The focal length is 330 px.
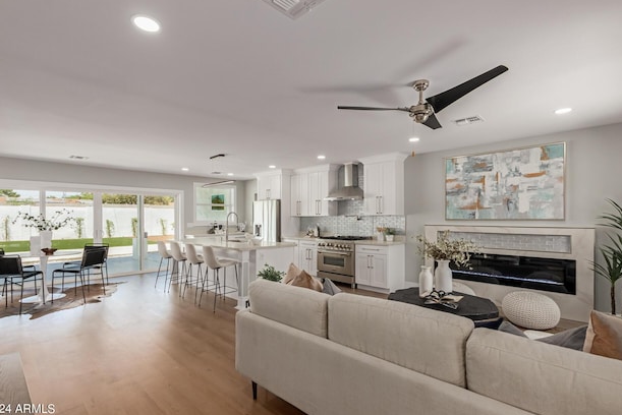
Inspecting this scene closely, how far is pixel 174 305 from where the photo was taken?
194 inches

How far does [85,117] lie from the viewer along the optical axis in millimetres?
3637

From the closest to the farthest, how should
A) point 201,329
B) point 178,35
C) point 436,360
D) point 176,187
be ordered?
1. point 436,360
2. point 178,35
3. point 201,329
4. point 176,187

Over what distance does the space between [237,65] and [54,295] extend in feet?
18.2

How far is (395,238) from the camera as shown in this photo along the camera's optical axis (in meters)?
6.26

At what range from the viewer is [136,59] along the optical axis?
2355mm

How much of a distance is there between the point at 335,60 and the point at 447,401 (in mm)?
2185

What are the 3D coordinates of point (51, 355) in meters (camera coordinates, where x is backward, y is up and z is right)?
(-3.17, -1.44, -2.53)

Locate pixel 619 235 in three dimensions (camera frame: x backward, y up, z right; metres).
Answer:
(-4.06, -0.35, 3.79)

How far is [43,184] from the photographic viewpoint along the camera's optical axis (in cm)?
643

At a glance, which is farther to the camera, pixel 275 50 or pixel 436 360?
pixel 275 50

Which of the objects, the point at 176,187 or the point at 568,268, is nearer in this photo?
the point at 568,268

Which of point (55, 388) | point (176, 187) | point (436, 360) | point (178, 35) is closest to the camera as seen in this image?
point (436, 360)

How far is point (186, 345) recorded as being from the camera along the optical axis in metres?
3.43

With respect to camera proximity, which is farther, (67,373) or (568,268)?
(568,268)

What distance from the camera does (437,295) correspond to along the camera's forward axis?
3064mm

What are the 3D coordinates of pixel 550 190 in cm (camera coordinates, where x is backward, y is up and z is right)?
(-457, 23, 331)

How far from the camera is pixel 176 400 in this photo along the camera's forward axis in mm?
2424

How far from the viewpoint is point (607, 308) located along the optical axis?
4162 millimetres

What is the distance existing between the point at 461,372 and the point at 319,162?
5.59m

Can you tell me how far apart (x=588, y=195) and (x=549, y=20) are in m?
3.40

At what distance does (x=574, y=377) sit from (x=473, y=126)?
351 centimetres

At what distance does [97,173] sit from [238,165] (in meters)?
3.08
